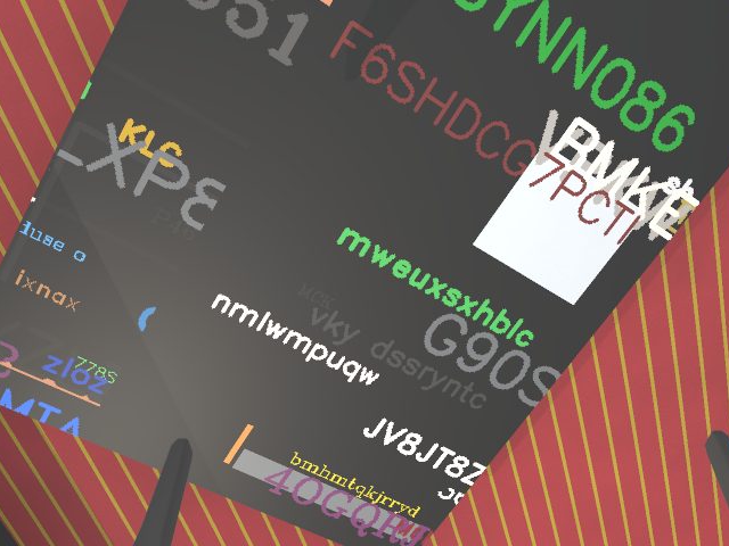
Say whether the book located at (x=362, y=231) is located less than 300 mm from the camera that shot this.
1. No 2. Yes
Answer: 2.
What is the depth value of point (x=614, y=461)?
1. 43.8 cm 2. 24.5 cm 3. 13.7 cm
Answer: 2.
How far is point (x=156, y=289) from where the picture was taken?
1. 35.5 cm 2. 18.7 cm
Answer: 2.
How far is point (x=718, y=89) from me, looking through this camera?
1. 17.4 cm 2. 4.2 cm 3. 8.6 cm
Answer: 1.
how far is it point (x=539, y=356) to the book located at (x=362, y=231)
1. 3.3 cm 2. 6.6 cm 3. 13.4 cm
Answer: 2.
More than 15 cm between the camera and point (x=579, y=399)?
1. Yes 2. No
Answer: 1.
